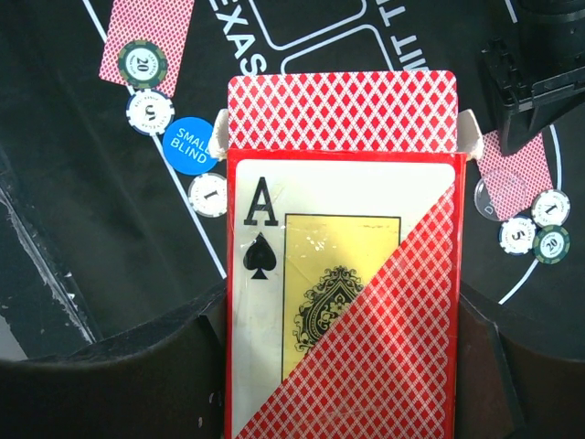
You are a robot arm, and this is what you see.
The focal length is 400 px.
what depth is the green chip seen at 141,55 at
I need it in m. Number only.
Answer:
0.333
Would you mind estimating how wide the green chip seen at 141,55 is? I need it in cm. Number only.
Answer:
4.1
